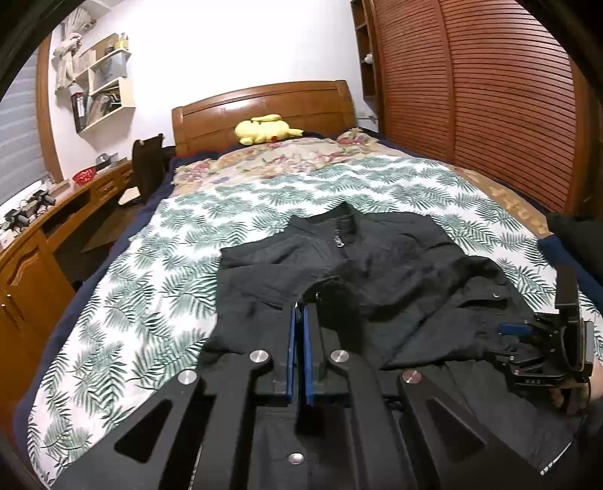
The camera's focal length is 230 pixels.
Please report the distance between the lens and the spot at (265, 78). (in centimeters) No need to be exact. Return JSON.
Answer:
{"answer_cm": 145}
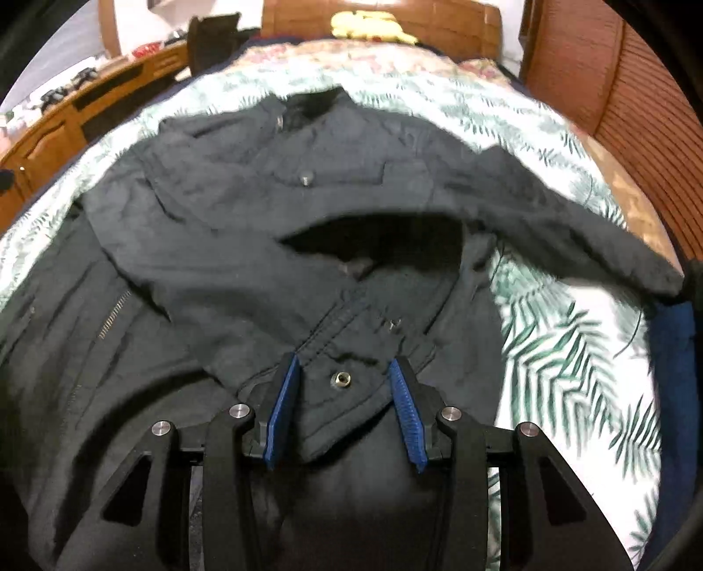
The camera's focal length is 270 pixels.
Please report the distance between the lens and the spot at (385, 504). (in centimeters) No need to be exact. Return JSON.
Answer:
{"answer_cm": 8}
